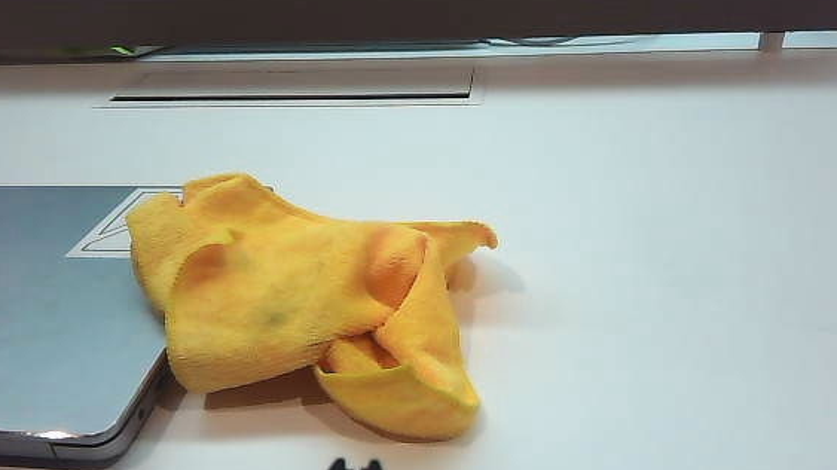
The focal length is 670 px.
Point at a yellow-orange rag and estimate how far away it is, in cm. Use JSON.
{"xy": [269, 287], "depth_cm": 32.1}
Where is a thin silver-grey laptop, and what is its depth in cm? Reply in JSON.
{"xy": [51, 365], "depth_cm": 31.4}
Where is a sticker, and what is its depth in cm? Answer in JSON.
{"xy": [107, 241], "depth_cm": 41.0}
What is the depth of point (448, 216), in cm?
45.6
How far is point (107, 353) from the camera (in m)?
0.319
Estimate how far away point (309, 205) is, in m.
0.478
